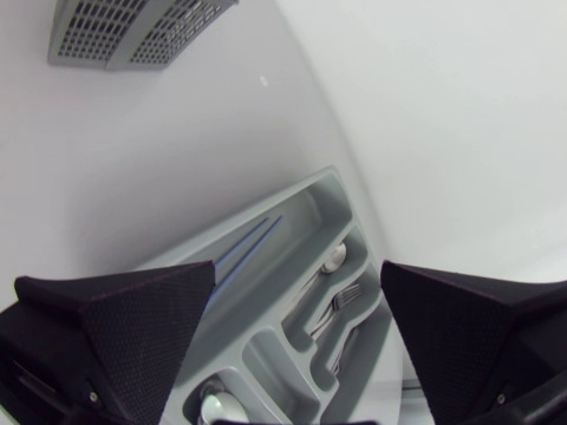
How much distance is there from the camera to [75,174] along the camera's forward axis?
0.518 ft

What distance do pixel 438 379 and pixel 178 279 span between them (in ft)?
0.303

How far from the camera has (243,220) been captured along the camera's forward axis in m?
0.225

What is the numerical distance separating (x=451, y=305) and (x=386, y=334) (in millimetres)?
373

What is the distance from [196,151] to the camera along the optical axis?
0.267 m

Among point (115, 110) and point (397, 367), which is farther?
point (397, 367)

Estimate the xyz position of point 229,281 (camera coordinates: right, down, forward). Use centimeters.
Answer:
(-5.1, 6.6, 24.6)

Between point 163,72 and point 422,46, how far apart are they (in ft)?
1.859

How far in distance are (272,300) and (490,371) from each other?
0.662ft

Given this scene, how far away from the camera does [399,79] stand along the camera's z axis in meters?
0.540

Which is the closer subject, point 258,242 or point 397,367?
point 258,242

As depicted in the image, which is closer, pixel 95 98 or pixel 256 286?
pixel 95 98

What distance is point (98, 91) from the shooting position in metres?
0.184

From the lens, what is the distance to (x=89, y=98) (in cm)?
17.5

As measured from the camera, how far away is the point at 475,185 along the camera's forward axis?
524 mm

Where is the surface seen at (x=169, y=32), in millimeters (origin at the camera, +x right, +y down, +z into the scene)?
(-108, -162, 189)

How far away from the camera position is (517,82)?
0.385m
